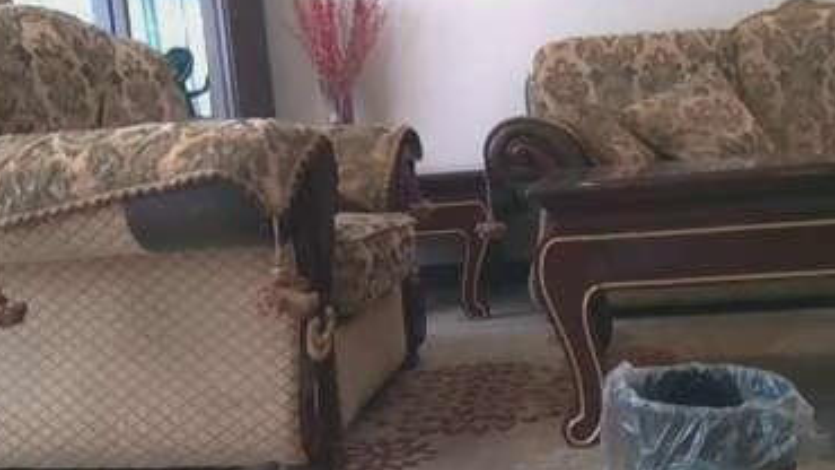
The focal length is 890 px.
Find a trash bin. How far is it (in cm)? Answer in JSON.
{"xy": [675, 419], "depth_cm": 108.8}
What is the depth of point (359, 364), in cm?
198.4
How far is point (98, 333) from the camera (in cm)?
165.6
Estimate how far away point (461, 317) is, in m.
3.160
